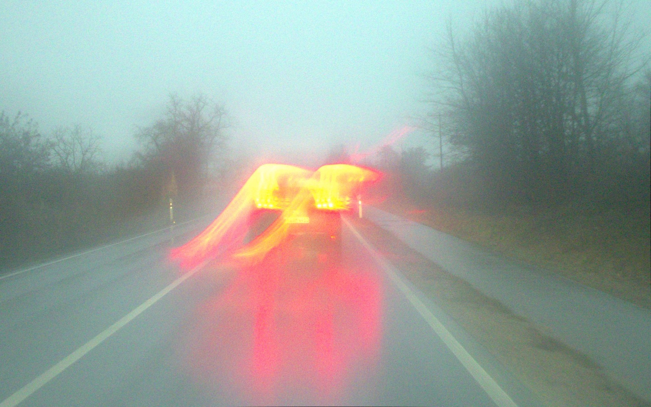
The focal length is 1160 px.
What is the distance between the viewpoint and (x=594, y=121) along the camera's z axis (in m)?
51.4

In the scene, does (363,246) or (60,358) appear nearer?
(60,358)

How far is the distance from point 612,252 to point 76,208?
1033 inches

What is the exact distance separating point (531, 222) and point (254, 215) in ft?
56.5

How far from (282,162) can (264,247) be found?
154 centimetres

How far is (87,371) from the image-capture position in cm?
949

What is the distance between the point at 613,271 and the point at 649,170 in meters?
20.9

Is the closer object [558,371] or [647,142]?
[558,371]

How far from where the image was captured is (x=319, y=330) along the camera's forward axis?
2058cm

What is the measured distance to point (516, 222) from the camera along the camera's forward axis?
119 feet

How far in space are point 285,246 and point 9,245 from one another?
1739 centimetres

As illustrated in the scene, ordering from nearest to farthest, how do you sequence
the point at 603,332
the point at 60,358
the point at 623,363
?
the point at 60,358 < the point at 623,363 < the point at 603,332

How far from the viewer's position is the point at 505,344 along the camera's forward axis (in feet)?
38.8

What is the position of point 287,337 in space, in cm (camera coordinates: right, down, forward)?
(-64, 245, 2072)

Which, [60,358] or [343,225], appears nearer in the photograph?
[60,358]

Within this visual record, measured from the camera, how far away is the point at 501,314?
14627 millimetres

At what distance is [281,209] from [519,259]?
8539mm

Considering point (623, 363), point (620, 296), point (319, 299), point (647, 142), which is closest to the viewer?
point (623, 363)

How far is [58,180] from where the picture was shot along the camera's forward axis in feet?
152

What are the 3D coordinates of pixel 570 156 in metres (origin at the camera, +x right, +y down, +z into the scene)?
(12.19, -2.10, 57.33)

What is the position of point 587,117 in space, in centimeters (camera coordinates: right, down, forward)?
(1170, -359, 5140)

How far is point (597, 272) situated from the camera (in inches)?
898

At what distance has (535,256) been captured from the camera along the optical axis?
28.6 metres
